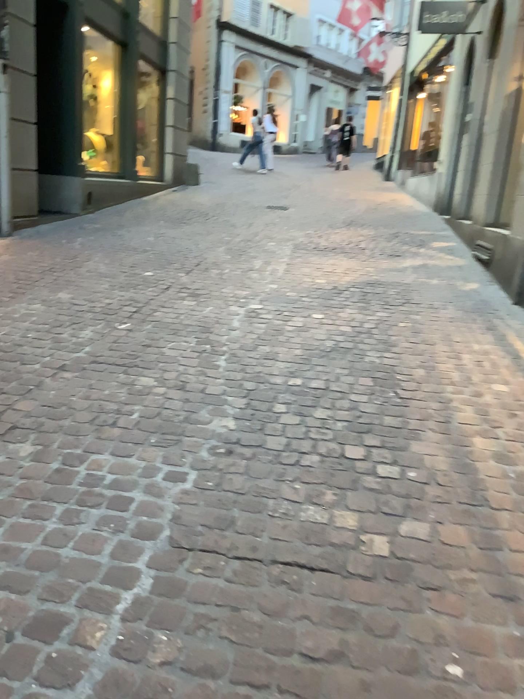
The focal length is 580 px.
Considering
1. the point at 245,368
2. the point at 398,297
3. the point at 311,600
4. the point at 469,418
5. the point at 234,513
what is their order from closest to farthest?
the point at 311,600 < the point at 234,513 < the point at 469,418 < the point at 245,368 < the point at 398,297

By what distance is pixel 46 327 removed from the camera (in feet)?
11.5

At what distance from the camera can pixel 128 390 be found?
8.95 feet

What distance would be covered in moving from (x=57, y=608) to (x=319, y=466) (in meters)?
1.05

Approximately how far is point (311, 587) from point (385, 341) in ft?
7.19

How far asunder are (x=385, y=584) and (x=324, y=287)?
3.35 meters

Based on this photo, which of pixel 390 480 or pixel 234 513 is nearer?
pixel 234 513

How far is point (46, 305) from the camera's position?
154 inches

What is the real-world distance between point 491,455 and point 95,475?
1531mm

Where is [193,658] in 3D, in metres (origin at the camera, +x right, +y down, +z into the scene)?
(-0.16, 0.74, 1.36)

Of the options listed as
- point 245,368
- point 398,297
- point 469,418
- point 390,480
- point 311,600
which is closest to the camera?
point 311,600

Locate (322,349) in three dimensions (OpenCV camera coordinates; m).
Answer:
(0.36, 0.05, 3.41)

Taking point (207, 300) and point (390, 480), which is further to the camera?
point (207, 300)

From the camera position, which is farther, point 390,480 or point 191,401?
point 191,401

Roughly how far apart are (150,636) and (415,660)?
64cm

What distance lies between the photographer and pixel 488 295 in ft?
16.0

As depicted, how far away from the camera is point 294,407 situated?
8.76 ft

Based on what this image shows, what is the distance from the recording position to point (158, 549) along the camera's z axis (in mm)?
1706

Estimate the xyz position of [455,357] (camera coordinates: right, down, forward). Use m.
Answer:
(1.13, 0.09, 3.36)

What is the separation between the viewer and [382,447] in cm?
235

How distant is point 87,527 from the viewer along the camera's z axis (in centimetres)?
178

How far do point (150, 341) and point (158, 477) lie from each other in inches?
56.1

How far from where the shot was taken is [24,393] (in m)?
2.63
